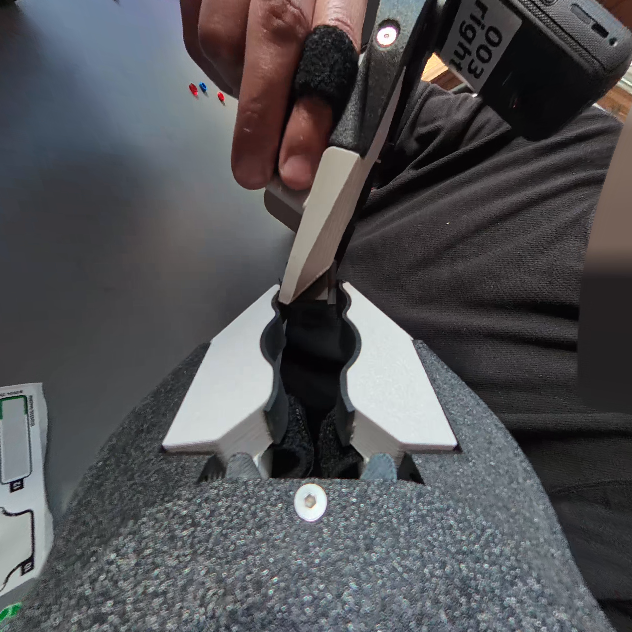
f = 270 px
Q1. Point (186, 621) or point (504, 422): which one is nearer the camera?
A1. point (186, 621)

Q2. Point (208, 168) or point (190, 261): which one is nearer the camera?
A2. point (190, 261)

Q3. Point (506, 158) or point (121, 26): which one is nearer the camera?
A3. point (121, 26)

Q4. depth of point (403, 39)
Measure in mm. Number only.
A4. 89

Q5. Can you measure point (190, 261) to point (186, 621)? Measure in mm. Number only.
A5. 206

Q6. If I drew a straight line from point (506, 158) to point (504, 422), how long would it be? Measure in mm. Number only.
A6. 254

